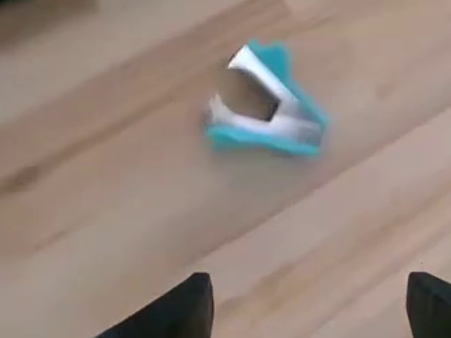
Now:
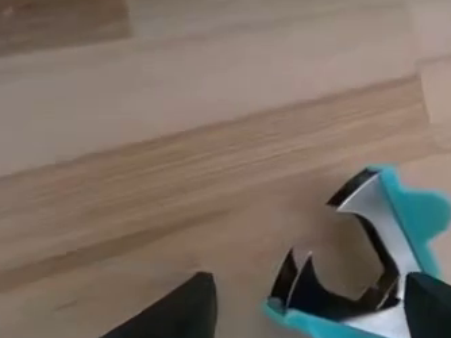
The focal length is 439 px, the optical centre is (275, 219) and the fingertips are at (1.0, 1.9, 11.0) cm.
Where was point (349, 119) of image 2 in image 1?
[238, 25]
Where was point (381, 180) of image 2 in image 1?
[249, 47]
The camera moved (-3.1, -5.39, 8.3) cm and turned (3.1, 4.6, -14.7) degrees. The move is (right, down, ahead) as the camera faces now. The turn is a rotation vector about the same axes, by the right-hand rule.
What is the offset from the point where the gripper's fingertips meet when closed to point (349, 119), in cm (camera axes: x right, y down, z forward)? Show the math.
Same point in image 1: (238, 25)
Lens distortion: small
Corrected for the turn = (238, 25) rotated by (-3.1, -4.6, 14.7) degrees = (251, 44)
Parallax in x = 251 - 349 = -98 px
Pixels from centre = 251 - 275 = -24 px
Depth = (focal length * move right - pixels from centre * move ahead) / parallax = (439 * (-3.1) - (-24) * 8.3) / (-98) = (-1360.9 - (-199.2)) / (-98) = -1161.7 / (-98) = 11.9 cm
Right of the camera = (x - centre x) * depth / focal length = (349 - 275) * 11.9 / 439 = 2.0 cm
Down from the camera = (y - centre y) * depth / focal length = (119 - 219) * 11.9 / 439 = -2.7 cm
From the fingertips = (right, down, depth) - fingertips = (2.0, -2.7, 11.9) - (1.0, 1.9, 11.0) = (1.0, -4.6, 0.9) cm
If I closed now, would that point be between the fingertips? no
